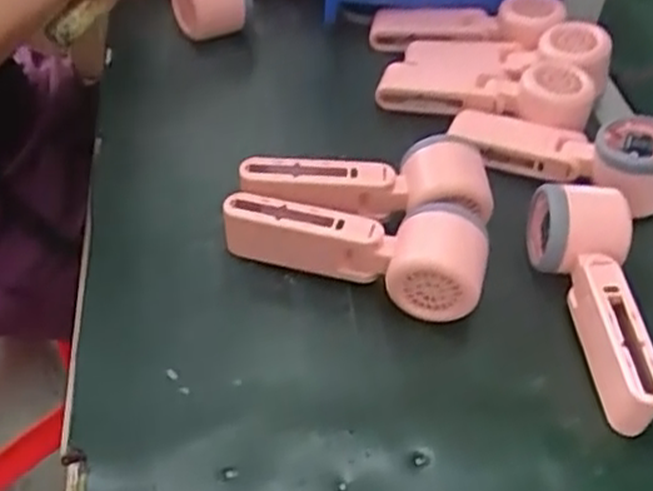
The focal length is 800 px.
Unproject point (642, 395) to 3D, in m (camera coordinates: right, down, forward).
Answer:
(0.173, 0.082, 0.434)

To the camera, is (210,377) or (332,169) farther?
(332,169)

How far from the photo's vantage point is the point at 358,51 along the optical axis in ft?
2.423

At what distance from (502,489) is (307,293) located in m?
0.170

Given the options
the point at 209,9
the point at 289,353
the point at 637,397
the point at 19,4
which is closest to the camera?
the point at 637,397

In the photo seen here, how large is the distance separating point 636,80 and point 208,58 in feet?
1.371

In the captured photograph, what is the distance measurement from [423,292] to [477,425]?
85mm

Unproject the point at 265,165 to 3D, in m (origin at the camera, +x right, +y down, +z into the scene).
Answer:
(-0.041, -0.053, 0.538)

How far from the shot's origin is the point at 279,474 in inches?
17.16

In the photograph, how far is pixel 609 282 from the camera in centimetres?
47.6

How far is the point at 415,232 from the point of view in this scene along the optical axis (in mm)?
485

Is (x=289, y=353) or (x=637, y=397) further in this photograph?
(x=289, y=353)

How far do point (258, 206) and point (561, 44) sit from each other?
28.8 cm

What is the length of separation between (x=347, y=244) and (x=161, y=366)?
0.135m

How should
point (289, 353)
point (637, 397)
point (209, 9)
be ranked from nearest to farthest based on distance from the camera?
point (637, 397) → point (289, 353) → point (209, 9)

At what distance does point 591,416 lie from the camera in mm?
469

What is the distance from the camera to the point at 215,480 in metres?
0.431

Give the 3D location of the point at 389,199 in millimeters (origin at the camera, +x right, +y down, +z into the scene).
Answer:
(43, -31, 538)

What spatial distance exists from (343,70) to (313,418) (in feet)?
1.266

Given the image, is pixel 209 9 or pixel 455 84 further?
pixel 209 9

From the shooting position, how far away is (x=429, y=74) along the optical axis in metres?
0.676

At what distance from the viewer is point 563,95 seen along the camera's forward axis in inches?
23.83

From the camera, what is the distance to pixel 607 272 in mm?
480
